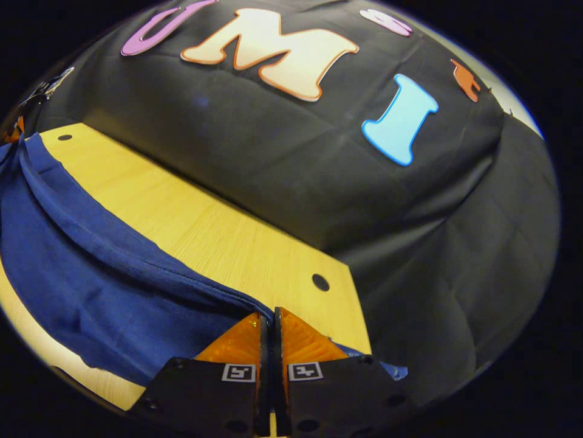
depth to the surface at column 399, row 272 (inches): 27.0
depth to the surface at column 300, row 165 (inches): 16.8
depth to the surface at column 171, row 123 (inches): 13.5
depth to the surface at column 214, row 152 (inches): 15.8
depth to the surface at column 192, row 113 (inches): 13.3
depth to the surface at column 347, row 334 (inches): 13.0
